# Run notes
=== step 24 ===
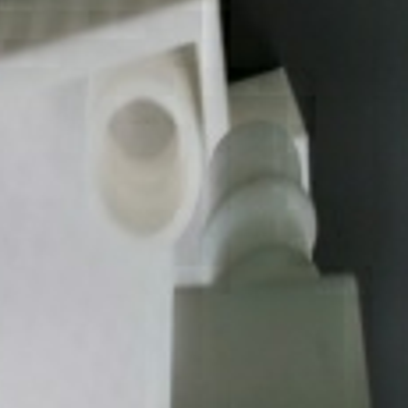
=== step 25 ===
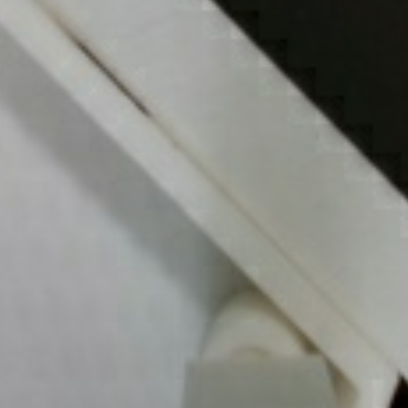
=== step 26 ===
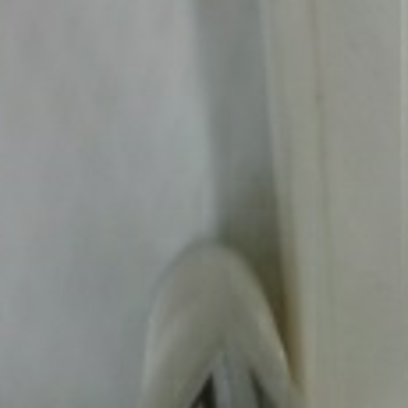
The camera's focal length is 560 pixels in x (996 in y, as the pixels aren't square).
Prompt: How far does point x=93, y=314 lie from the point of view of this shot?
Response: approximately 13.8 centimetres

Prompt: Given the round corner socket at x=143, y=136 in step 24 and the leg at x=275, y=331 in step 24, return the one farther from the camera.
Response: the round corner socket

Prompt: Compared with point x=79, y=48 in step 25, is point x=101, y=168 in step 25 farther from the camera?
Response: yes

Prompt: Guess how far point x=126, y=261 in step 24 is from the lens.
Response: approximately 19.6 centimetres

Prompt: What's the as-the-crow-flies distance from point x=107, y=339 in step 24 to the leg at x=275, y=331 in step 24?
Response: approximately 12.9 centimetres

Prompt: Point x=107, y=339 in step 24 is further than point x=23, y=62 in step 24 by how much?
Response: approximately 6.1 centimetres

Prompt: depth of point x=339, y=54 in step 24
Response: approximately 18.6 centimetres

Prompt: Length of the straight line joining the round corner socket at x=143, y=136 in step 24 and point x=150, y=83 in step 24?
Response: approximately 2.5 centimetres

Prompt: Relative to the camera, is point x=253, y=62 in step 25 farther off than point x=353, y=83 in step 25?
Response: no

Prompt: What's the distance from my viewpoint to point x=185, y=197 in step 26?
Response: approximately 13.5 centimetres

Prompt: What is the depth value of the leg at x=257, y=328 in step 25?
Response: approximately 14.2 centimetres

